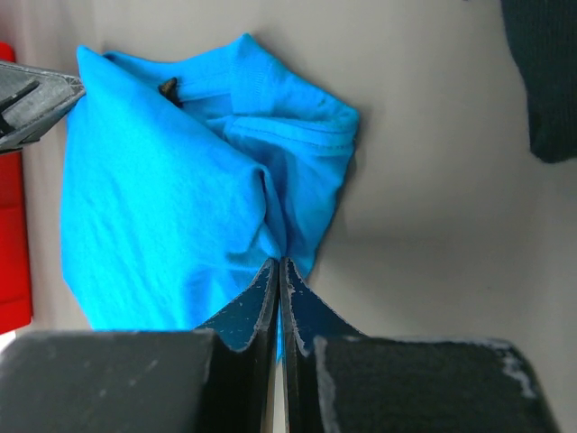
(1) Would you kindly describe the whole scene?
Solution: A bright blue piece of fabric lies bunched and folded on a plain greyish-beige surface, with dark gripper fingers reaching in from the bottom of the view. A grey gripper-like tip touches the fabric from the left, near a red object at the edge. Part of a dark item is also visible at the upper right.
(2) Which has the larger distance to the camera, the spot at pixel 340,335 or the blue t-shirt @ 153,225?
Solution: The blue t-shirt @ 153,225
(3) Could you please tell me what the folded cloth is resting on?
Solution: A plain, flat surface.
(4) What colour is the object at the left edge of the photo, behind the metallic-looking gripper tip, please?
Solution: The object at the left edge is red.
